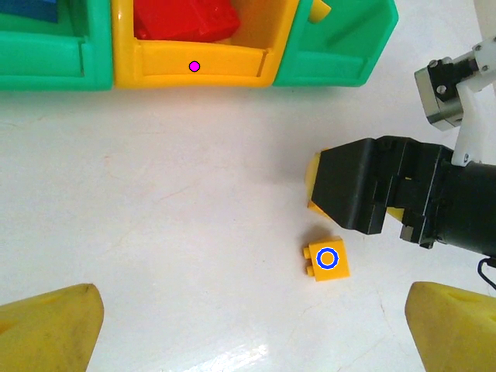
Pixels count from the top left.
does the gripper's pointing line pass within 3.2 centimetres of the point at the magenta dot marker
no
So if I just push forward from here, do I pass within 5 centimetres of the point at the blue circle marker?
no
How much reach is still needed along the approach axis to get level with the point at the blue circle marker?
13.7 centimetres
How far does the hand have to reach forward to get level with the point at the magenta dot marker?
14.3 centimetres
